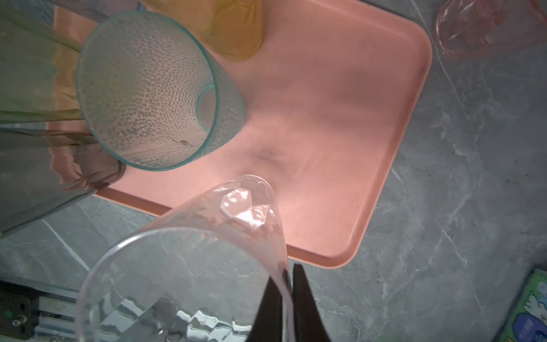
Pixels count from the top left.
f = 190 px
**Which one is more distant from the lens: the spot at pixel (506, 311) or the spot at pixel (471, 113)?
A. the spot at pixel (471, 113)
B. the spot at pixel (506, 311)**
B

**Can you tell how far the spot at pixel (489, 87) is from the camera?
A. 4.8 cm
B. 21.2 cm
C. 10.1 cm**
B

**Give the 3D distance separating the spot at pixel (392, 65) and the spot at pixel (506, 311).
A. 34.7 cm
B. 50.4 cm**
A

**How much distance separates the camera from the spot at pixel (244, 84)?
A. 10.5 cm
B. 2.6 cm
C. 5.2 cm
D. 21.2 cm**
D

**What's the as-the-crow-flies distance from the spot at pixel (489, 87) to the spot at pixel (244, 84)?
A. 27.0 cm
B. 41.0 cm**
A

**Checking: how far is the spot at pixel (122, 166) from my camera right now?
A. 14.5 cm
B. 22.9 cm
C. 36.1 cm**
B

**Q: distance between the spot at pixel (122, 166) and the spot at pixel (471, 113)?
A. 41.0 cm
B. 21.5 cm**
A

